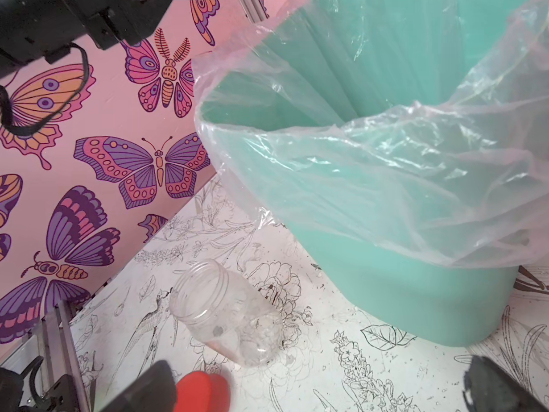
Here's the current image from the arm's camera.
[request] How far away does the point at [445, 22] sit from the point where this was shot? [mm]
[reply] 242 millimetres
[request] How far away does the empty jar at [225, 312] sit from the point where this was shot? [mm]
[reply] 306 millimetres
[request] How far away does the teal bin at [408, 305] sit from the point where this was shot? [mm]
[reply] 238 millimetres
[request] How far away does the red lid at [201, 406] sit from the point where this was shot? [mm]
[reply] 345 millimetres
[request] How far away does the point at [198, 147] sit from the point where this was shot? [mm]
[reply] 790 millimetres
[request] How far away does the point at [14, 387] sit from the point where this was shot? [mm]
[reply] 420 millimetres
